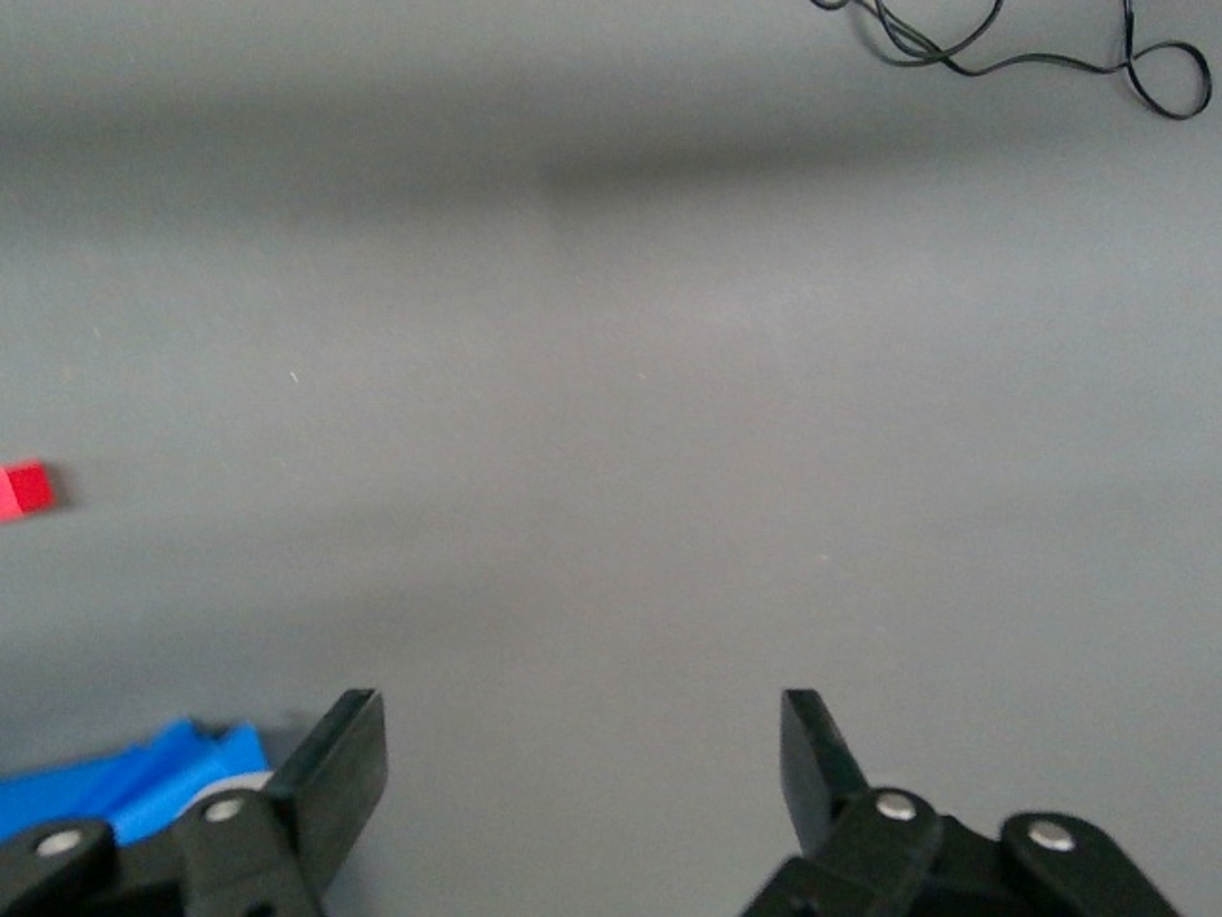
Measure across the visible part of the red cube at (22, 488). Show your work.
Actual span ≈ 3.9 cm
Opposite edges: (18, 465), (28, 514)
Span in pixels = √((28 - 18)² + (514 - 465)²) = 50 px
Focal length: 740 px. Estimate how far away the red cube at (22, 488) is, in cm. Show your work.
Depth = focal length · actual span / span in pixels = 740 · 3.9 / 50 = 57.7 cm
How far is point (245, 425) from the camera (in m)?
0.580
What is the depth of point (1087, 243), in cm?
59.7
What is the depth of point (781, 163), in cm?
57.0
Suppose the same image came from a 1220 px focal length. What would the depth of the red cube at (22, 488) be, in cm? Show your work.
Depth = focal length · actual span / span in pixels = 1220 · 3.9 / 50 = 95.2 cm
